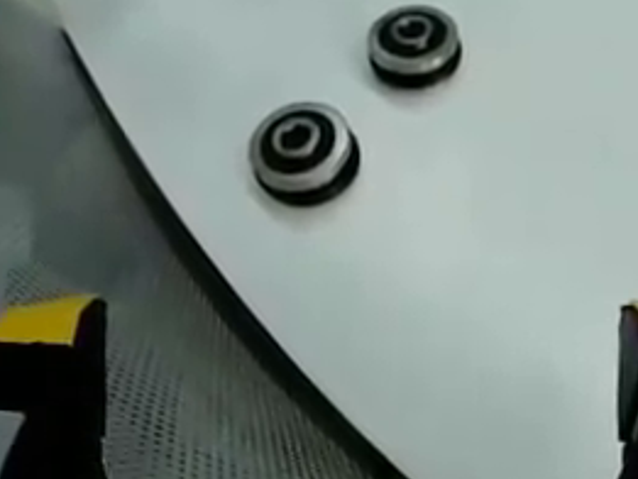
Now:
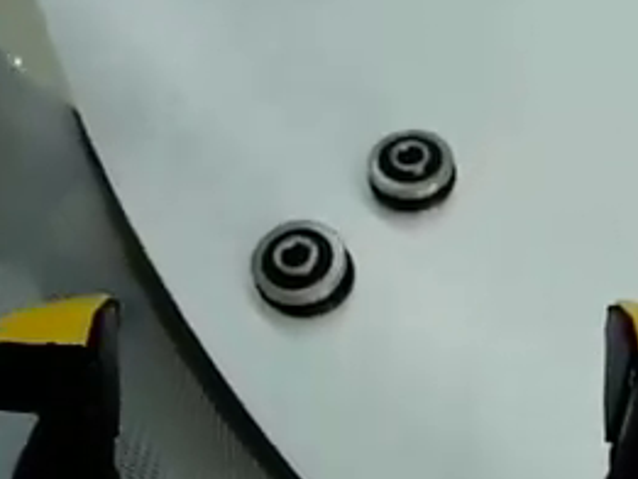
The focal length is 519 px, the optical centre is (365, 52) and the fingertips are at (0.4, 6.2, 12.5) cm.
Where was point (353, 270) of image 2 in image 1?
[358, 151]
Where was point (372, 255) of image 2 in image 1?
[376, 136]
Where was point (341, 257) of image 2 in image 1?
[344, 137]
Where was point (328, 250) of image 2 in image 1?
[330, 130]
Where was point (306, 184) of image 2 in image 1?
[303, 70]
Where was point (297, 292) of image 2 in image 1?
[298, 176]
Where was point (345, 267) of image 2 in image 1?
[350, 148]
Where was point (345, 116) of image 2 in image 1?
[337, 6]
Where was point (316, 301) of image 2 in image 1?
[319, 186]
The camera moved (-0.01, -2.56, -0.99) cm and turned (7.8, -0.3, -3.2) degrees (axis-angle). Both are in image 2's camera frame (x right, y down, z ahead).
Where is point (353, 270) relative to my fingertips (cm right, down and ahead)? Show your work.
In image 1: (358, 151)
Lens distortion: too large to triangulate
Estimated depth ≈ 21.6 cm
Right of the camera ≈ -0.5 cm
Down from the camera ≈ 9.7 cm
Offset = (right, down, depth) − fingertips = (-0.5, 9.7, 21.6) − (0.4, 6.2, 12.5) = (-0.9, 3.5, 9.1) cm
If I closed now, would that point be between the fingertips? no
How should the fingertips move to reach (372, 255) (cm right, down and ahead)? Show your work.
In image 1: (376, 136)
Lens distortion: too large to triangulate
Estimated depth ≈ 22.7 cm
Right of the camera ≈ 0.3 cm
Down from the camera ≈ 9.4 cm
Offset = (right, down, depth) − fingertips = (0.3, 9.4, 22.7) − (0.4, 6.2, 12.5) = (-0.1, 3.2, 10.2) cm
If I closed now, would that point be between the fingertips? no
